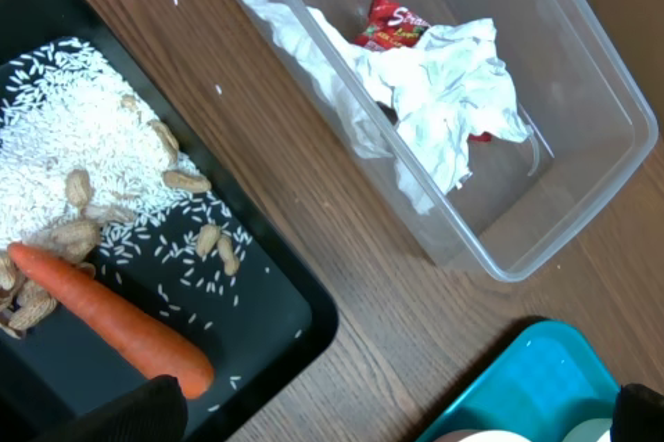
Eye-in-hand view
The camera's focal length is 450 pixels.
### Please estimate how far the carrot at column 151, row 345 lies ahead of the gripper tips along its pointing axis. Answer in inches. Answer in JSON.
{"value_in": 5.5}

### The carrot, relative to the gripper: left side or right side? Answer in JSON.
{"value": "left"}

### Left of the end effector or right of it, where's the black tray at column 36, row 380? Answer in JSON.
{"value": "left"}

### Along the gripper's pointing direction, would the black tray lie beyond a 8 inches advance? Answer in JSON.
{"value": false}

